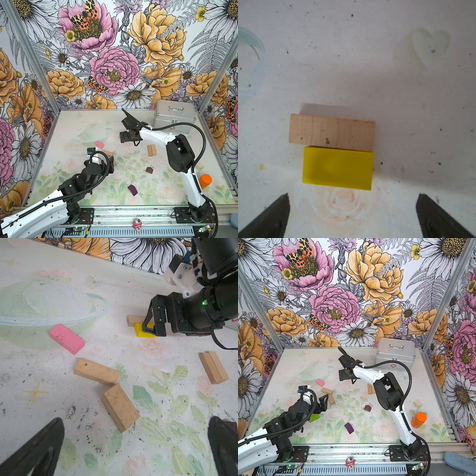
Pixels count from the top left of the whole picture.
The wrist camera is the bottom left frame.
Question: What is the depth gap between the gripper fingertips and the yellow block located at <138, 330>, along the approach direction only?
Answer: That'd be 270 mm.

